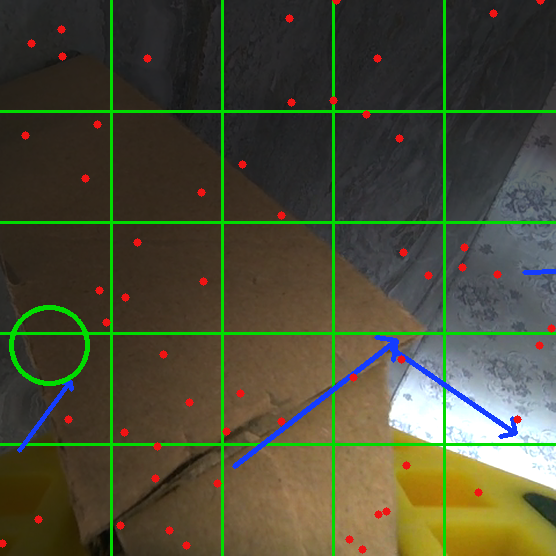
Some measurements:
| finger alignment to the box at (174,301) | Left: 0.8 centimetres; up: 3.3 centimetres |
